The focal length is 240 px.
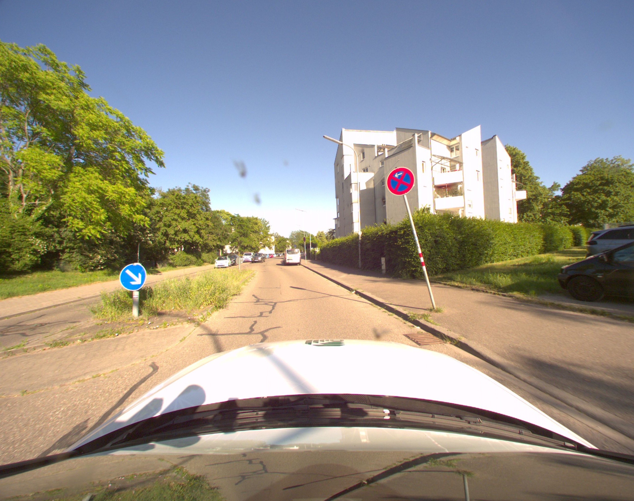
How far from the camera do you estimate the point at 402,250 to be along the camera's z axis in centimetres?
1070

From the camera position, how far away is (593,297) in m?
5.02

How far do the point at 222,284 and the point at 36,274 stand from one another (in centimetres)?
1557

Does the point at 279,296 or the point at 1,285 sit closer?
the point at 279,296

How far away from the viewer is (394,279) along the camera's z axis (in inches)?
404

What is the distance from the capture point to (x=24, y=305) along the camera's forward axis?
8.57m

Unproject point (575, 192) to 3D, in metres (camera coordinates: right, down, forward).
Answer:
(47.21, -10.44, 44.02)

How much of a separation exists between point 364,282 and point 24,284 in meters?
17.0

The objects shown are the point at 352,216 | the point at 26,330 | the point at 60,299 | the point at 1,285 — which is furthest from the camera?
the point at 352,216

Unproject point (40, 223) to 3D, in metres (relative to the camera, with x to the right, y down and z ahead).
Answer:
(-16.51, -1.49, 13.93)

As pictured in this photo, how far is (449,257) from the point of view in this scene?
10297mm

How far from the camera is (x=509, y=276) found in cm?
739

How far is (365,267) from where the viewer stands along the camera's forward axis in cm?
1574

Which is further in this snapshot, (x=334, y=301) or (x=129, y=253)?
(x=129, y=253)

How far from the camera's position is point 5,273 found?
12.9m

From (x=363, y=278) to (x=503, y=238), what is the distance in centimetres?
914

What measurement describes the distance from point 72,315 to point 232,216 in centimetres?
6262

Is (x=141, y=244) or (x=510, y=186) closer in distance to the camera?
(x=141, y=244)

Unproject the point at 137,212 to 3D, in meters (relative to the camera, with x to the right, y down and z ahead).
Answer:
(-11.95, -2.35, 15.38)

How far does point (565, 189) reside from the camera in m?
49.5

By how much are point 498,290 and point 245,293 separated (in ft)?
26.8

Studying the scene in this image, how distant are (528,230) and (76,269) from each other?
103 ft

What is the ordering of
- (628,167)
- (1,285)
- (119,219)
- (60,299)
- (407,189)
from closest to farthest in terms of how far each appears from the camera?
1. (407,189)
2. (60,299)
3. (1,285)
4. (119,219)
5. (628,167)
